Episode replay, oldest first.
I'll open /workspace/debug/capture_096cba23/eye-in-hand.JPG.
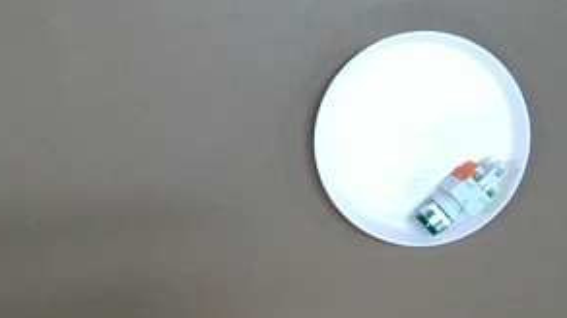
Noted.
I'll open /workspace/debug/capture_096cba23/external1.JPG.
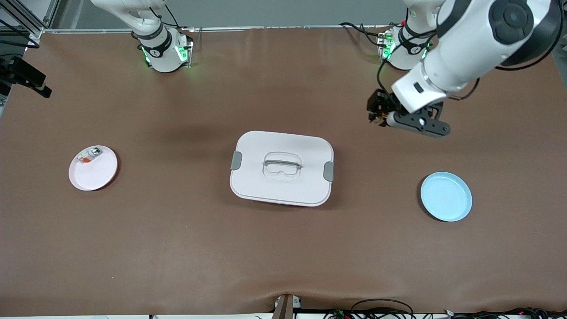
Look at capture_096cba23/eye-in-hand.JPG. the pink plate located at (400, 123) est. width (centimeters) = 18.5
